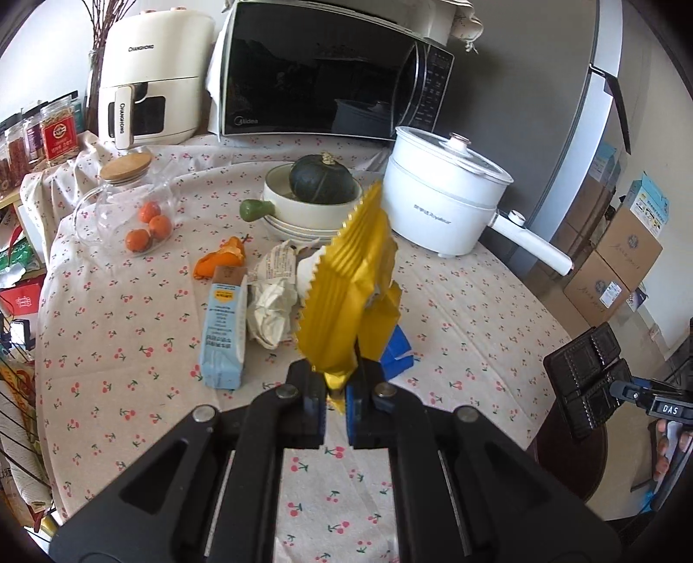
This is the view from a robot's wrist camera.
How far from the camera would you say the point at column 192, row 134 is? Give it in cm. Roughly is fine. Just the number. 44
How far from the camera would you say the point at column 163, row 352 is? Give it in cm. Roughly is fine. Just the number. 23
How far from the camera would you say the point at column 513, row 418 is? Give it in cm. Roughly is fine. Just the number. 23
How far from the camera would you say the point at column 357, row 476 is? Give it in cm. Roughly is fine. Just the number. 18
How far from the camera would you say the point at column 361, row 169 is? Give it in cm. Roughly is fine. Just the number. 57
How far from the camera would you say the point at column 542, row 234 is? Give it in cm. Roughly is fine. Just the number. 47
